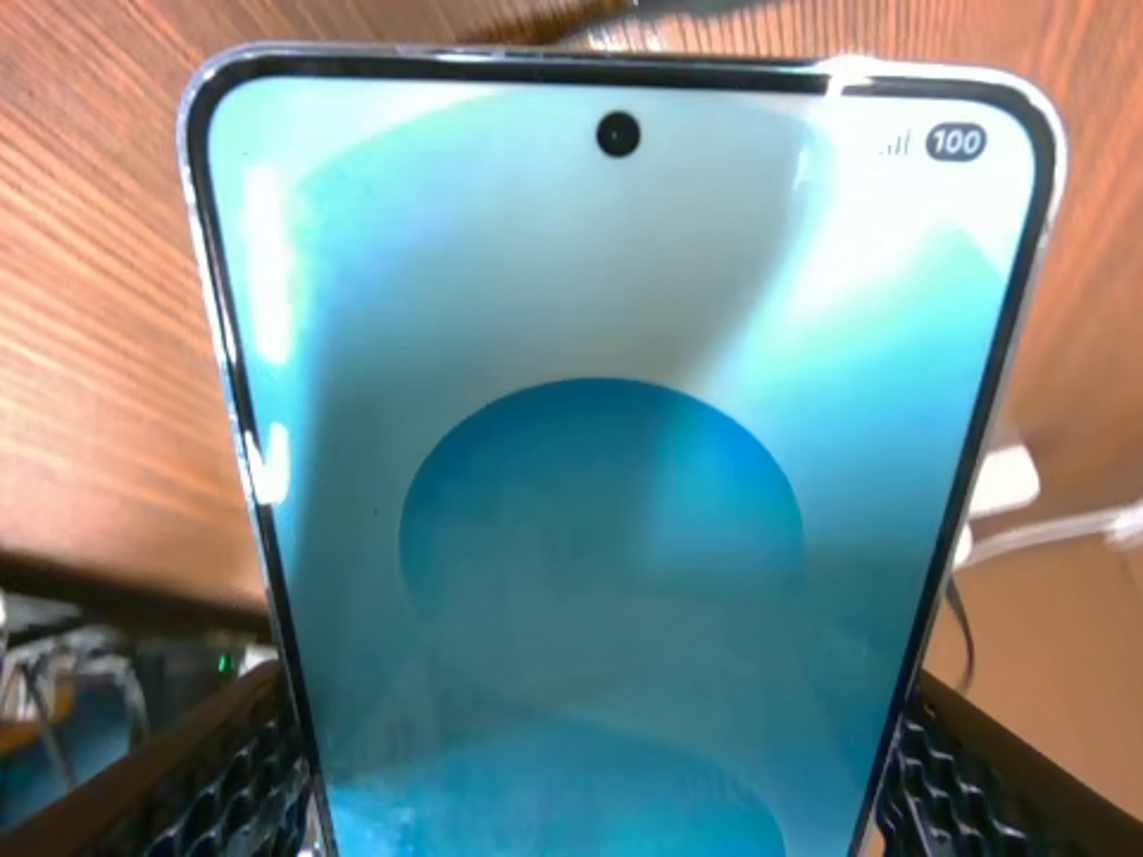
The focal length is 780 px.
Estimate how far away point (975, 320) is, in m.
0.063
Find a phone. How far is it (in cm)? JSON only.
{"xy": [617, 286], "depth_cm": 6.3}
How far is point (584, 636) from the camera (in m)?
0.079
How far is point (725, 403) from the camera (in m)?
0.067
